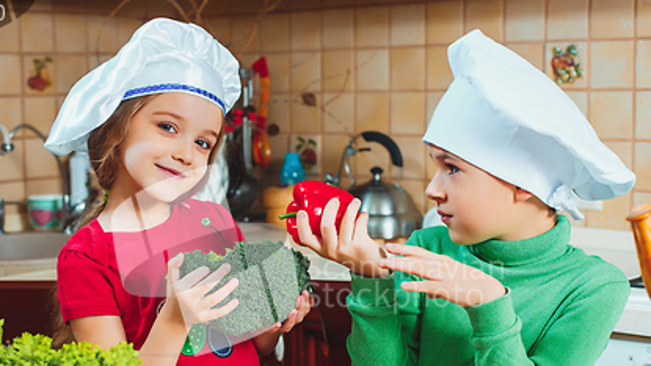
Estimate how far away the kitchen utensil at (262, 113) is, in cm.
219.1
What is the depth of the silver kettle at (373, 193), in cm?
188.2
